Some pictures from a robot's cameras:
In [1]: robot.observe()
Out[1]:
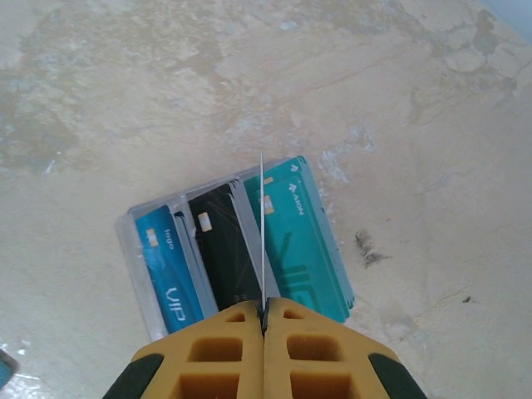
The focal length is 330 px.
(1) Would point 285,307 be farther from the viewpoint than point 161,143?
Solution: no
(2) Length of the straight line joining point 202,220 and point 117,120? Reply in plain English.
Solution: Looks like 0.110 m.
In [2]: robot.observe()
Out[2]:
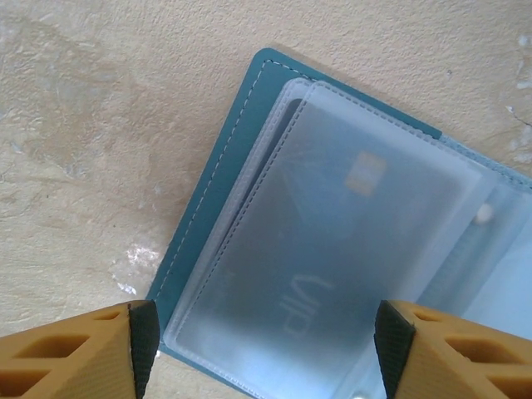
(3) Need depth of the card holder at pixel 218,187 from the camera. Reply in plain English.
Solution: Close to 0.102 m.
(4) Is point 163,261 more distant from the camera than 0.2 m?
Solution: no
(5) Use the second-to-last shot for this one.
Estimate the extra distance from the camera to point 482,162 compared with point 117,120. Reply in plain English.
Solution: The gap is 0.057 m.
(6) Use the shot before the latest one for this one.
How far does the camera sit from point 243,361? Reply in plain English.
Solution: I'd say 0.061 m.
